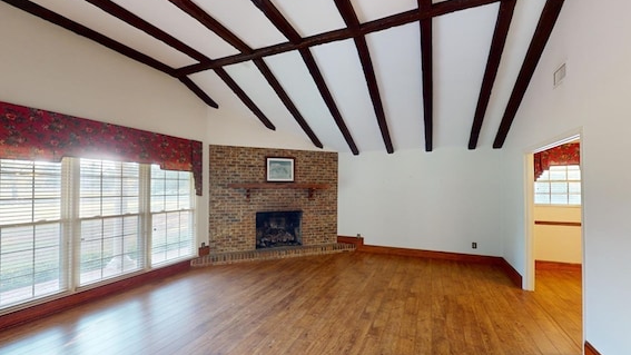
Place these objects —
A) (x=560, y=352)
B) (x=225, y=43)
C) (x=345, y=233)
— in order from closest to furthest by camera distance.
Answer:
(x=560, y=352), (x=225, y=43), (x=345, y=233)

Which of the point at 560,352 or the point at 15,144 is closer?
the point at 560,352

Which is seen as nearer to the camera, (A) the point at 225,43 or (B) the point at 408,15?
(B) the point at 408,15

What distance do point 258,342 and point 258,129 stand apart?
168 inches

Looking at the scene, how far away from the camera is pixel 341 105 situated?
4.76m

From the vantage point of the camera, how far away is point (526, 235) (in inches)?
148

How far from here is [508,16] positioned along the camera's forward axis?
2.84 metres

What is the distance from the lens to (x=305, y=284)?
13.4ft

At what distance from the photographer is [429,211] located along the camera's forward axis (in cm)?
567

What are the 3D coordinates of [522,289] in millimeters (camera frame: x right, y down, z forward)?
(3044, 1653, 3791)

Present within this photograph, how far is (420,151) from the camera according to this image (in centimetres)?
582

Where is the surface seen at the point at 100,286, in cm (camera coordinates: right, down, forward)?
(-293, 149, 364)

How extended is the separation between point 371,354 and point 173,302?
2.63 metres

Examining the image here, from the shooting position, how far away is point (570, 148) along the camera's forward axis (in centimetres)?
450

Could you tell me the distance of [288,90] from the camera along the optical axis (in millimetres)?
4642

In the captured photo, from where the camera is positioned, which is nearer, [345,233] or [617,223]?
[617,223]

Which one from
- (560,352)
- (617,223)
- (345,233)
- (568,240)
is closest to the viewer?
(617,223)

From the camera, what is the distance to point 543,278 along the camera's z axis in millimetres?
4195

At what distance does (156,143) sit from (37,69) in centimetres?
151

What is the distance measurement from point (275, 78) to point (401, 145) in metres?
3.05

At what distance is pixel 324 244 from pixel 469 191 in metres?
3.33

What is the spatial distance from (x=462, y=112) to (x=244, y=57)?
365cm

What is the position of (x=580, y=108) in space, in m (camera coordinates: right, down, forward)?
(2.44, -0.63, 2.41)
